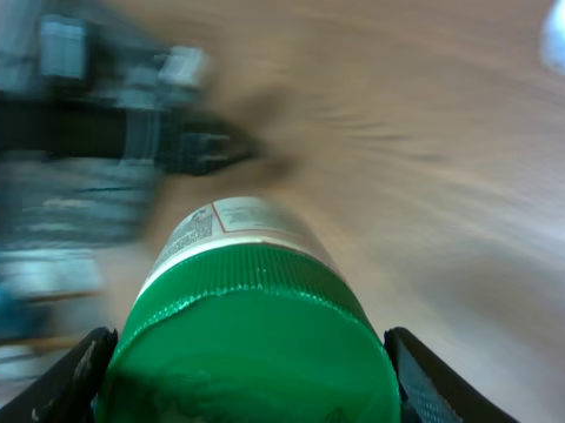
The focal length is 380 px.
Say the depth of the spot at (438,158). 36.8 centimeters.
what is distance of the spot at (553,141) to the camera 31.8 centimeters.
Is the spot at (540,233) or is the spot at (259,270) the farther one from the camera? The spot at (540,233).
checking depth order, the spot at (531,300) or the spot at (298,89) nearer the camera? The spot at (531,300).
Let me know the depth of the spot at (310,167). 45.3 centimeters.
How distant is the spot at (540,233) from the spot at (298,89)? 30.8 centimeters.
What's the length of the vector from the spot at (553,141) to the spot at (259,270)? 33.5 centimeters.
